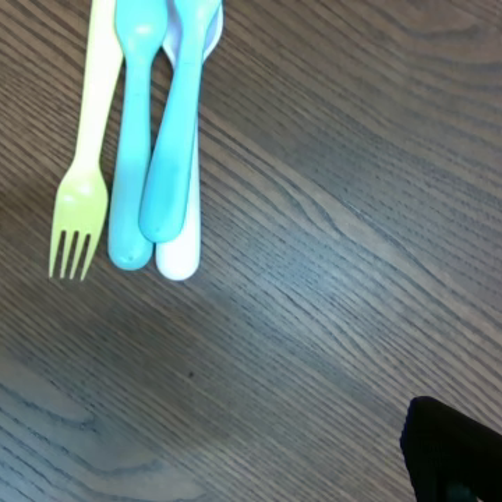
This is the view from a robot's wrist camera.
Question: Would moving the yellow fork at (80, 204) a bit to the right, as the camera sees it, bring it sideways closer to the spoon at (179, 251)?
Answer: yes

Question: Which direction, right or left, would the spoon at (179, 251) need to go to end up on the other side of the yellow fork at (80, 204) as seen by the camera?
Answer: left

